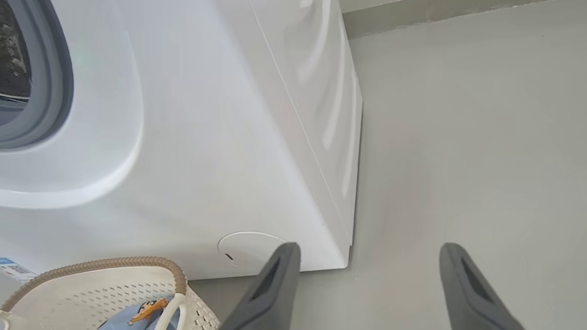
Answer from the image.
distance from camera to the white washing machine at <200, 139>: 332 millimetres
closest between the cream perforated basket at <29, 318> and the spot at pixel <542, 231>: the spot at pixel <542, 231>
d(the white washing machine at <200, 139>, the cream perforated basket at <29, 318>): 385 millimetres
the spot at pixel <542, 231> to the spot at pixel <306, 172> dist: 318 millimetres
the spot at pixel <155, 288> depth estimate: 481 millimetres
